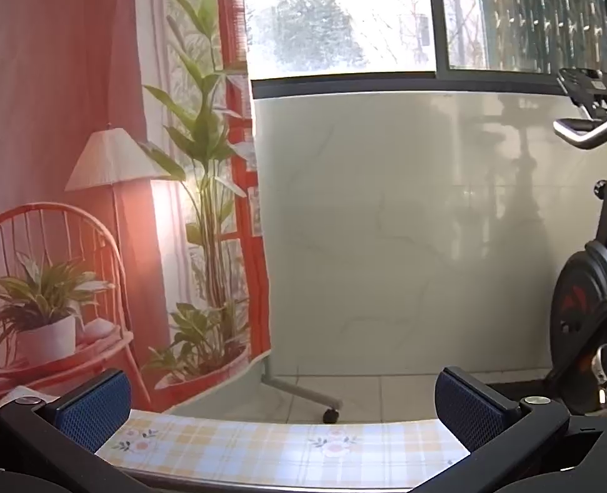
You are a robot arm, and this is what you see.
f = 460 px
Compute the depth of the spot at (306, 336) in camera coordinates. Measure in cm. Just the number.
159.1
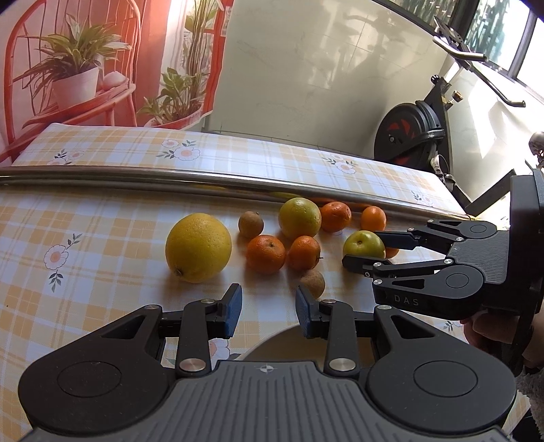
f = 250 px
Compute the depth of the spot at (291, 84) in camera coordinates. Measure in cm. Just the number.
118.7
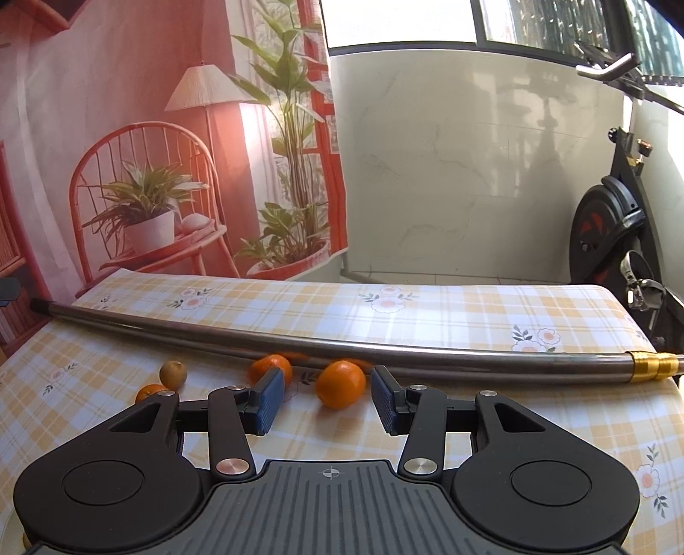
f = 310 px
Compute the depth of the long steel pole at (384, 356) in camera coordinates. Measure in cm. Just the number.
25.6
